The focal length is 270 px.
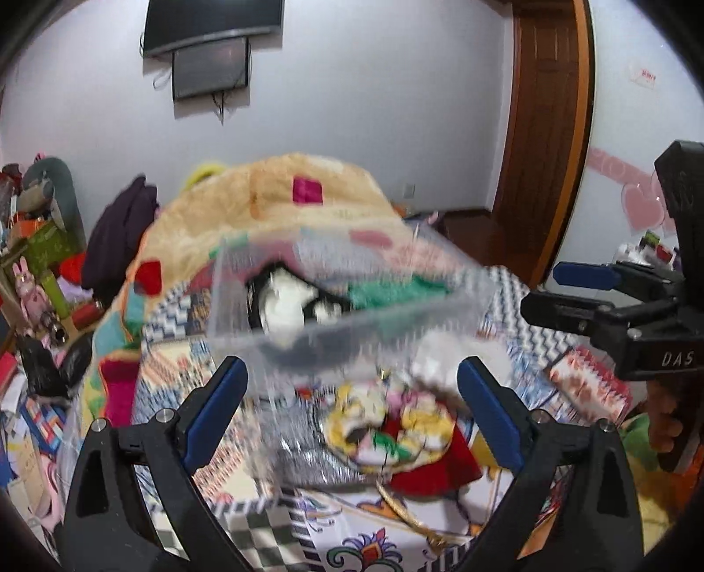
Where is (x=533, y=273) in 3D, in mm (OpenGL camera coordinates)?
(951, 53, -1188)

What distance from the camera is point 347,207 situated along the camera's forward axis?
2.330ft

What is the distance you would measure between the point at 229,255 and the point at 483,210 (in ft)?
7.859

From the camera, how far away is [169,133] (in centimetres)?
101.6

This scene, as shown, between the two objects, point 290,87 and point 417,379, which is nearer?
point 417,379

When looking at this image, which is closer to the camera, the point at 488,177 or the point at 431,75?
the point at 431,75

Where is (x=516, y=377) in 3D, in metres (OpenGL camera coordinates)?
(0.172, -0.098, -0.233)

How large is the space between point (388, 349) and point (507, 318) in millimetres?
199

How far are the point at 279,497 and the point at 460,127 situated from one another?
214.6 centimetres

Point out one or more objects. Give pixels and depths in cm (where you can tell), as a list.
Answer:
- wooden door (541,114): 131.2 cm
- clear plastic bin (343,307)
- dark garment (118,229)

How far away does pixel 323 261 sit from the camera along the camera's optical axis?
16.24 inches

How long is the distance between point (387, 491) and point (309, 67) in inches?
64.40

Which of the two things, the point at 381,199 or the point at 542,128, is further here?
the point at 542,128

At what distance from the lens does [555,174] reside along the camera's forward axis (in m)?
1.384

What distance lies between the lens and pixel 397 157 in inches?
64.01

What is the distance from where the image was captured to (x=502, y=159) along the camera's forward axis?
72.81 inches

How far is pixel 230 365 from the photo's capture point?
0.097 metres

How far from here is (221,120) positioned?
110.4 cm
